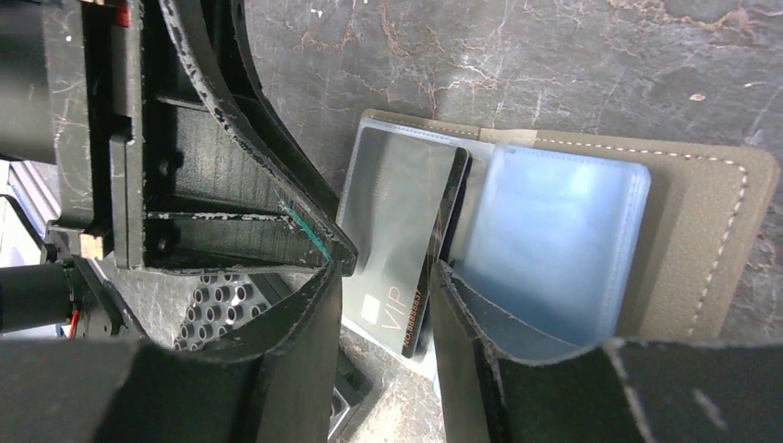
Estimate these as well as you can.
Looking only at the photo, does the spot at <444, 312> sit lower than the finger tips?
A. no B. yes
B
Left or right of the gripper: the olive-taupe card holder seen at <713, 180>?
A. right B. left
A
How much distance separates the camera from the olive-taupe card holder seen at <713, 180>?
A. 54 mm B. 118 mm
B
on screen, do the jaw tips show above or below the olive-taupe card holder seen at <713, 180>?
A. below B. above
A
